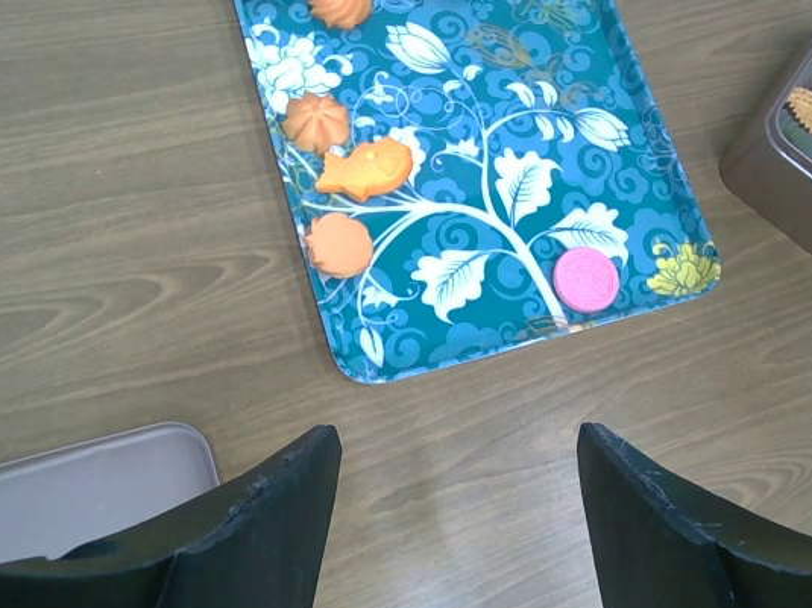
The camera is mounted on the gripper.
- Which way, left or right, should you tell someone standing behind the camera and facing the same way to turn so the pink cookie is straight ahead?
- right
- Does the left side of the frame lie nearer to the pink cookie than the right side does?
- no
